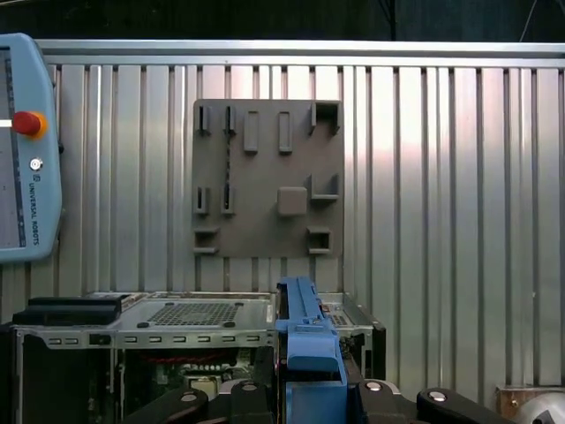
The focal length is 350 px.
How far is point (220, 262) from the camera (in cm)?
48.2
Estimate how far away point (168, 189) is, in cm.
48.2
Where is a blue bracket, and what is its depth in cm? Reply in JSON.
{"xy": [314, 402], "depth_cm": 11.7}
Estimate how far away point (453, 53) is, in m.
0.491
